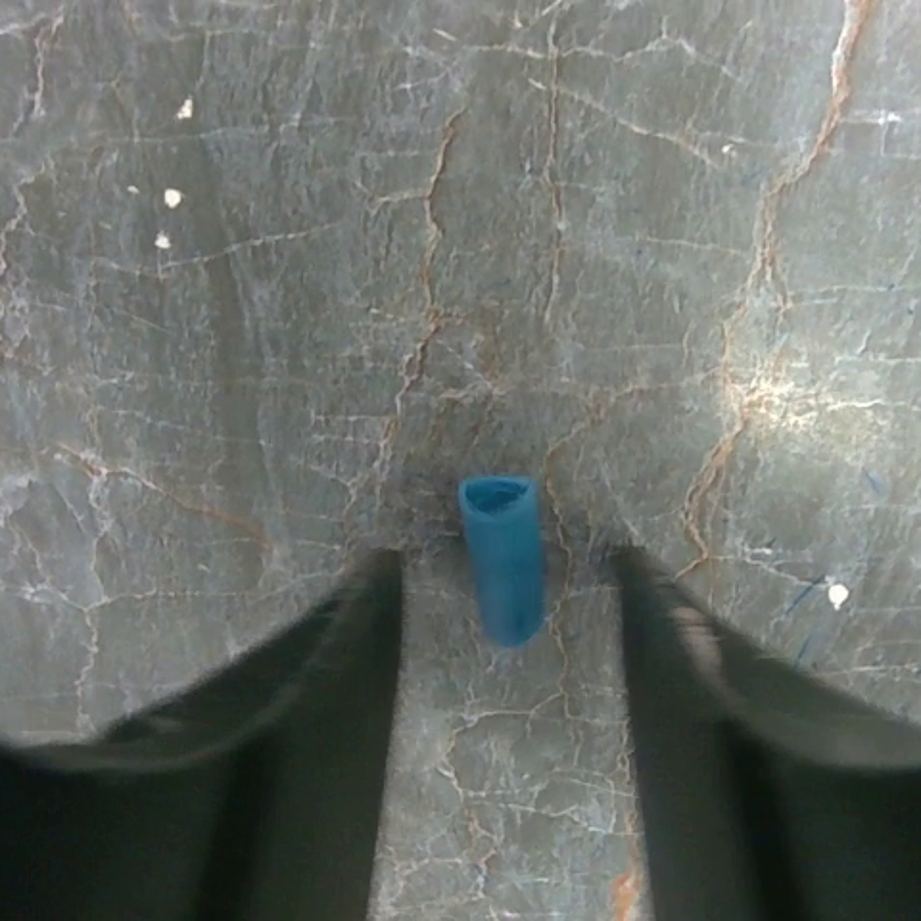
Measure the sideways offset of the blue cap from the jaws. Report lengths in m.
left 0.001 m

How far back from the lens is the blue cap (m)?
0.147 m

